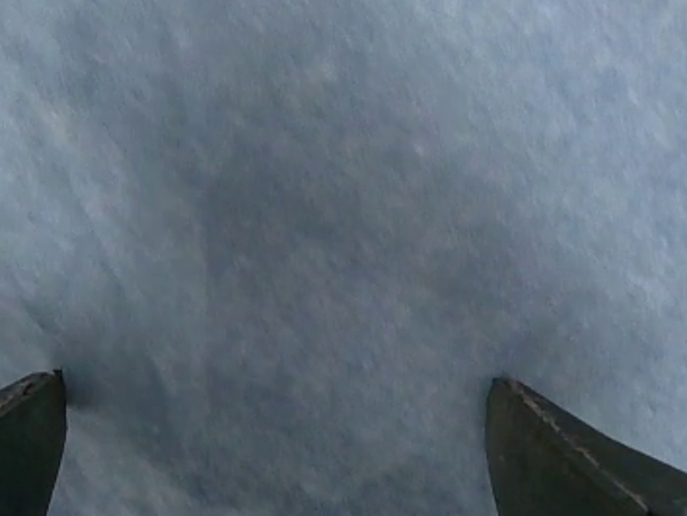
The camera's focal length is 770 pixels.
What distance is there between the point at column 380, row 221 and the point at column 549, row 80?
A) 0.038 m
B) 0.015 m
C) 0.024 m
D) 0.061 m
A
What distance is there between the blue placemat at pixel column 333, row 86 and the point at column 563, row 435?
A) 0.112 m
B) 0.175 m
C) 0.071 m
C
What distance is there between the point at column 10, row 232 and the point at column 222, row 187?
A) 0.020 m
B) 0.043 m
B
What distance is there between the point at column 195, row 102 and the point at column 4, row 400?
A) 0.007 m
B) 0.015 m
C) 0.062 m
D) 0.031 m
C
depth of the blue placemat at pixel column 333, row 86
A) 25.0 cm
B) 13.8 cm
B
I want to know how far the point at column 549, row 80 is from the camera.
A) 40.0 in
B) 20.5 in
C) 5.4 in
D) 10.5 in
C
